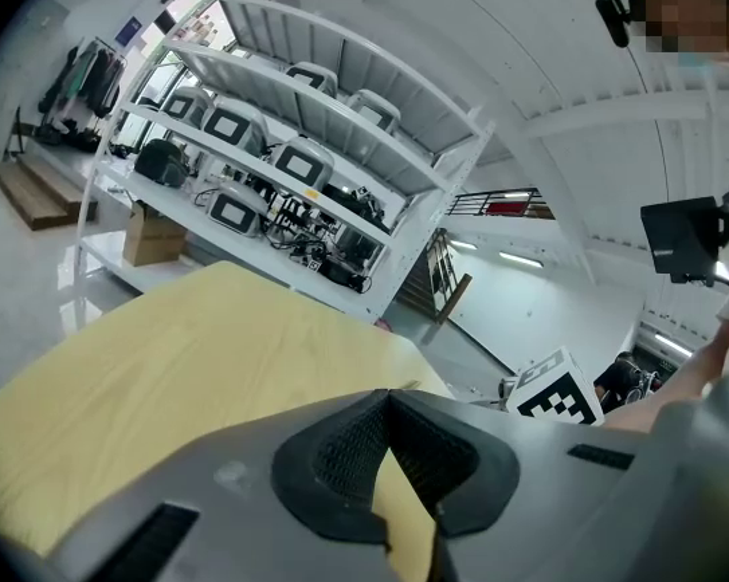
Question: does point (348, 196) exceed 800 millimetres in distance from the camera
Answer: Yep.

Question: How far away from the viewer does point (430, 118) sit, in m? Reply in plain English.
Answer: The camera is separated from point (430, 118) by 1.015 metres.

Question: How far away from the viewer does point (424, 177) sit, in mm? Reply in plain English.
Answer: From where the picture was taken, point (424, 177) is about 1035 millimetres away.

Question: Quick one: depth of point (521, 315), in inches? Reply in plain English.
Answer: The camera is separated from point (521, 315) by 142.6 inches.

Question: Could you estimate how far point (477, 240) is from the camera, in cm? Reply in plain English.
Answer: From the lens, point (477, 240) is about 492.9 centimetres away.

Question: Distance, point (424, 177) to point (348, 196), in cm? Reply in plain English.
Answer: Point (348, 196) lies at a distance from point (424, 177) of about 45.7 centimetres.

